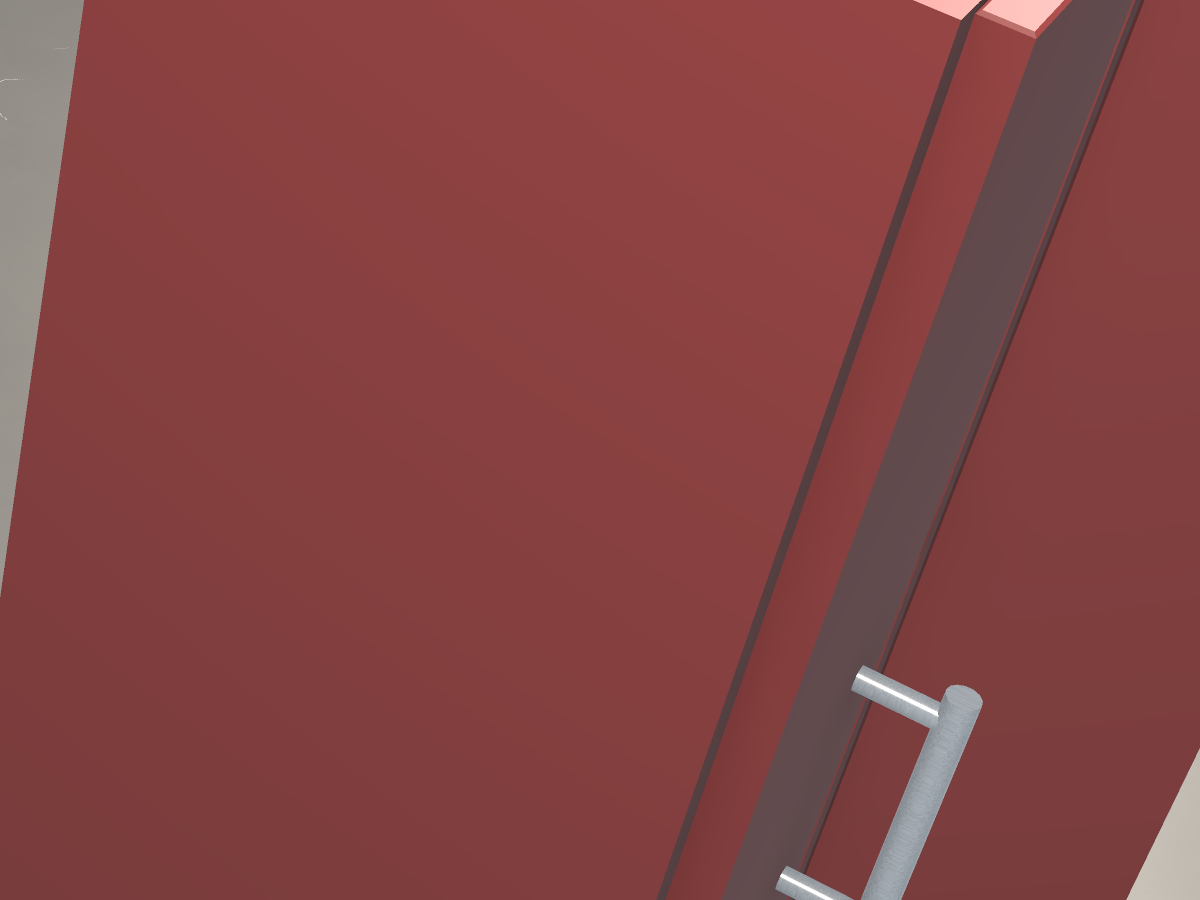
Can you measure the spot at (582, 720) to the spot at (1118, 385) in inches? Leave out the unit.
10.8
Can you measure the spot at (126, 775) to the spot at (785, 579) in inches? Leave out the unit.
8.7
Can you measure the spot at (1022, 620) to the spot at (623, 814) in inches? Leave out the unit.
11.1
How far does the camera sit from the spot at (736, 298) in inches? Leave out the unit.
23.7
